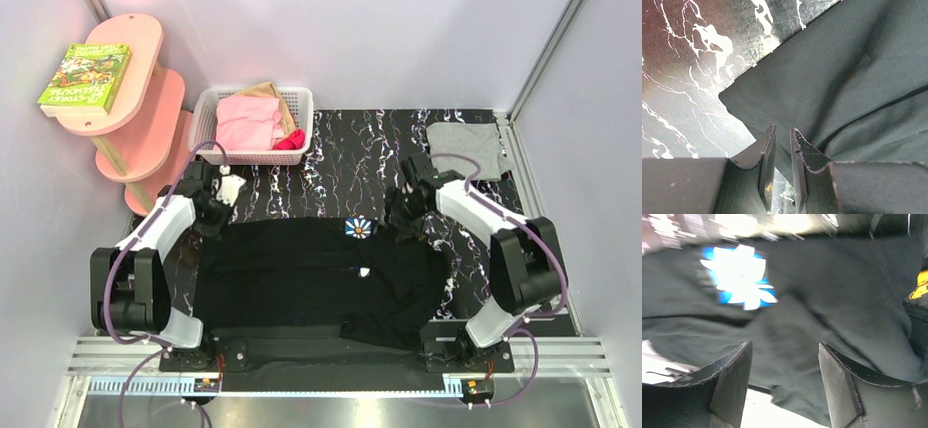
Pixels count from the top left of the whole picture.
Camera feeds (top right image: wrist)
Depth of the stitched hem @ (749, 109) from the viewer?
That's 17.7 cm.
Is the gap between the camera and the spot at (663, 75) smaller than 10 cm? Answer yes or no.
no
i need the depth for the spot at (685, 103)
Maybe 20.3 cm.
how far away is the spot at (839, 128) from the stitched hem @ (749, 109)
Somewhere around 9.5 cm.
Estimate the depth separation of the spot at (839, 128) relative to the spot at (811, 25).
Something like 3.4 cm.
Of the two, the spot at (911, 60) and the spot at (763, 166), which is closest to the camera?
The spot at (763, 166).
